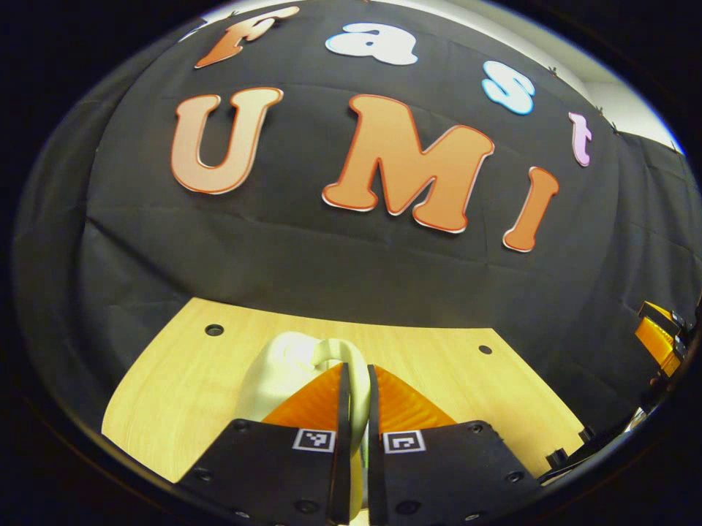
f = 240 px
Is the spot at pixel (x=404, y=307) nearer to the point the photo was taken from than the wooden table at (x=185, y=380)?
no
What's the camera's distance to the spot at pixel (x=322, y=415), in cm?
The depth is 8.2 cm.
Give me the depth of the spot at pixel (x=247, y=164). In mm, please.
It's 472 mm away.
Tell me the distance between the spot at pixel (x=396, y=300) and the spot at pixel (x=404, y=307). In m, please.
My estimate is 0.046 m.
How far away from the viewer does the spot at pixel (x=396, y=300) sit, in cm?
Roughly 70.4 cm from the viewpoint.
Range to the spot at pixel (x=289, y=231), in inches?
22.7 in or so.
